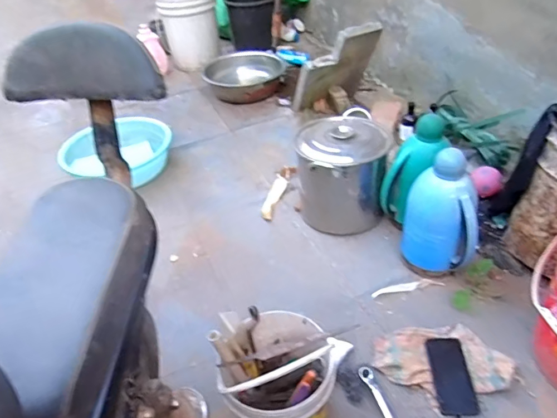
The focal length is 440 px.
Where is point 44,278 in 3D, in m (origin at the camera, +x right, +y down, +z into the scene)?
(-0.259, 0.077, 0.486)

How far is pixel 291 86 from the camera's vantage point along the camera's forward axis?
2333 mm

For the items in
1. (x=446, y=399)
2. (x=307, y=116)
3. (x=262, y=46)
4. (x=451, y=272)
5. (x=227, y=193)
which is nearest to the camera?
(x=446, y=399)

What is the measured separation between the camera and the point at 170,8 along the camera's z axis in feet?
7.966

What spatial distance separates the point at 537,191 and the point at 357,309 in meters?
0.543

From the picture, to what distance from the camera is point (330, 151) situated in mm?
1254

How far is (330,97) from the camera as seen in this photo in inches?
78.83

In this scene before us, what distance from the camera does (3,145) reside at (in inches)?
76.01

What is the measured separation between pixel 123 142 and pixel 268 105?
85.0 cm

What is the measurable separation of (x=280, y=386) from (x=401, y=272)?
0.532 metres

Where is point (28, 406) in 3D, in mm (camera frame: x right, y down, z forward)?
(-226, 178, 397)

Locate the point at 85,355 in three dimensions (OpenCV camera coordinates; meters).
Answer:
(-0.191, 0.145, 0.434)

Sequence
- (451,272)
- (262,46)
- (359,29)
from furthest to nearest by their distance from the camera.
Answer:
(262,46) → (359,29) → (451,272)

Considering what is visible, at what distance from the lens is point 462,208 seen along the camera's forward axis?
102.9 cm

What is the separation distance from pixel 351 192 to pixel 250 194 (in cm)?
40.2

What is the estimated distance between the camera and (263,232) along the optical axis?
1.394 m

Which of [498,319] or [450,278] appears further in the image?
[450,278]

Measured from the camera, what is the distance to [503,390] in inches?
35.18

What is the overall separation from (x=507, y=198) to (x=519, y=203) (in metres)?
0.306

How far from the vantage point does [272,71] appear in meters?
2.306

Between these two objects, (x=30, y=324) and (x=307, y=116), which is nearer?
(x=30, y=324)

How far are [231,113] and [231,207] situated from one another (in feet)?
2.384

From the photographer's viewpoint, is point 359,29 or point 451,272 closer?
point 451,272
